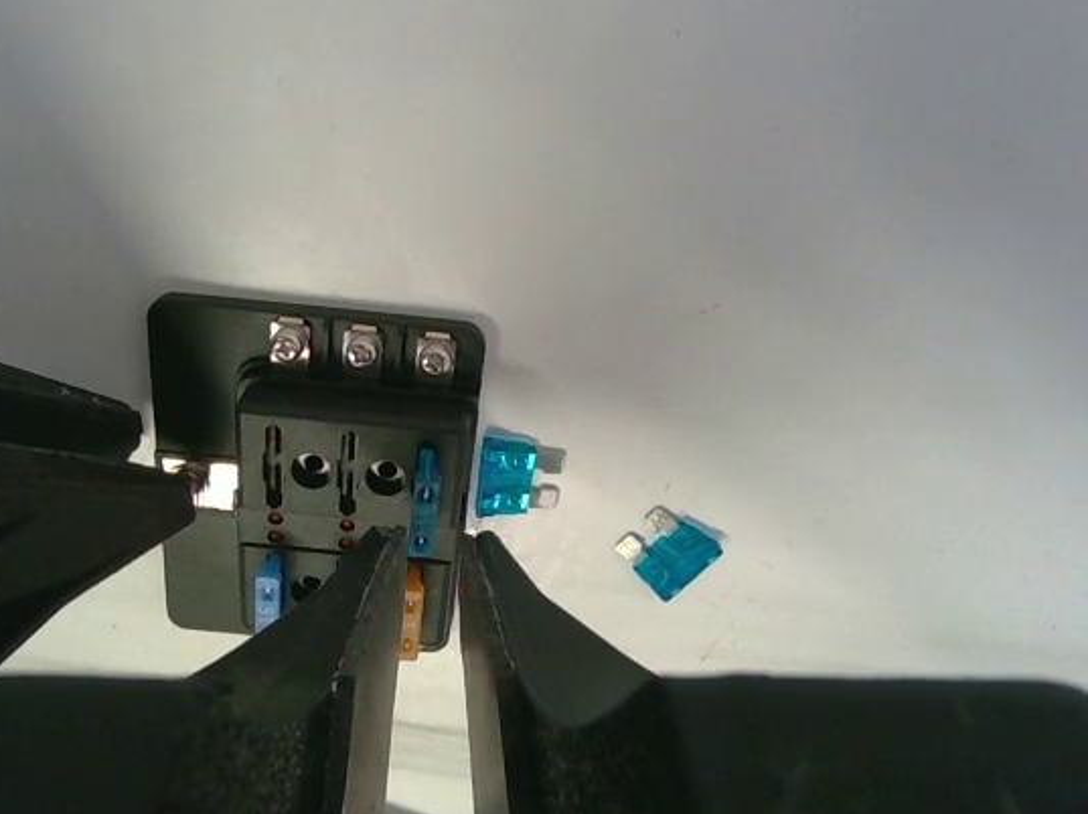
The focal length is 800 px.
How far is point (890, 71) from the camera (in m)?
0.140
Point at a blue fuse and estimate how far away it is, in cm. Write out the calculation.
Pixel: (679, 549)
Opposite edges: (639, 576), (694, 525)
Apparent span = √((694 − 639)² + (576 − 525)²) = 75 px
Physical span ≈ 1.7 cm
Distance from the camera = focal length × physical span ÷ apparent span = 800 × 1.7 ÷ 75 = 18.1 cm
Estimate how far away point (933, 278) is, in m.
0.157
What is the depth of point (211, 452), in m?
0.176
